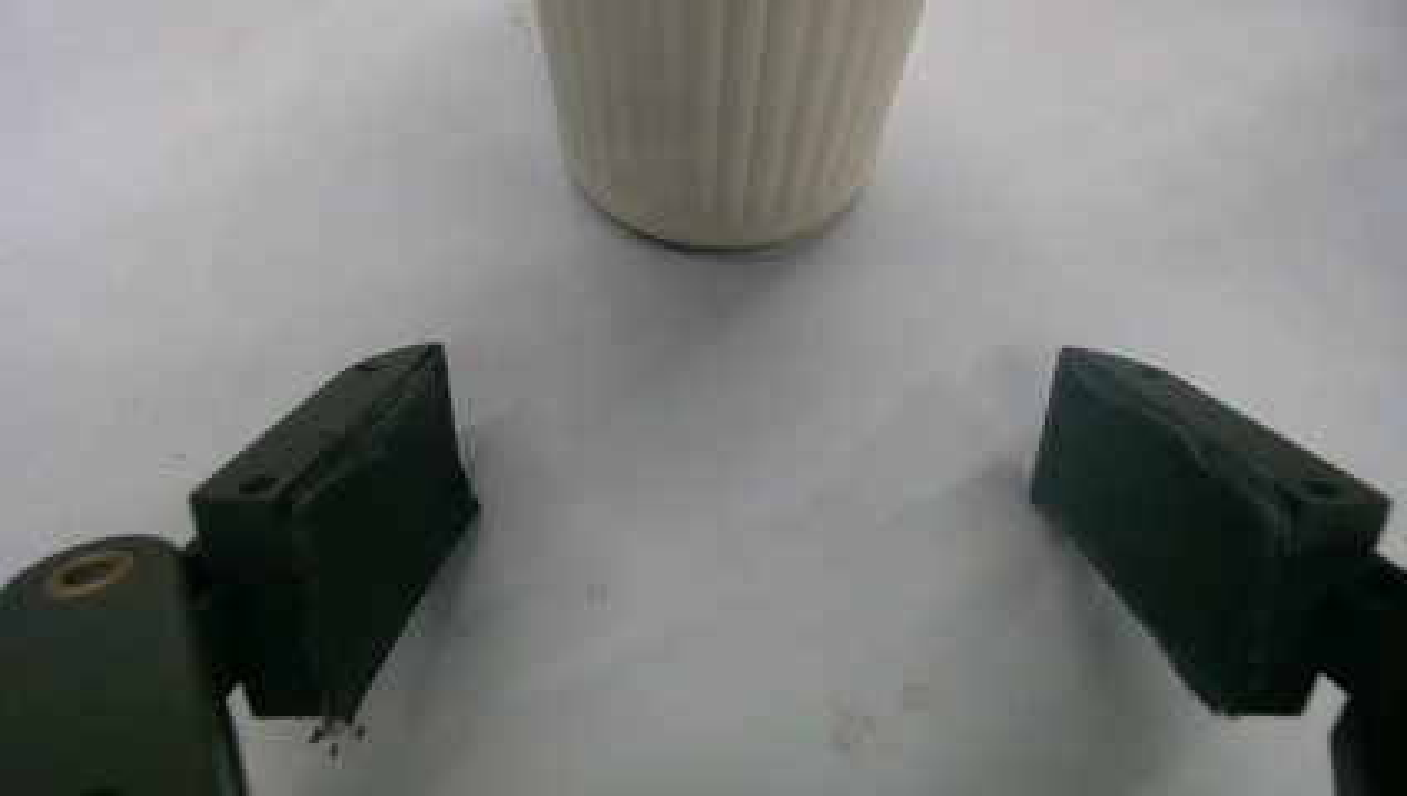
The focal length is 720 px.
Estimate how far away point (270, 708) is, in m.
0.065
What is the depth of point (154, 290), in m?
0.114
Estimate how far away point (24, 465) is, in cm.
10.1
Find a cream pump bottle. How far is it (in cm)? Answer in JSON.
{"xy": [731, 107], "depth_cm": 9.4}
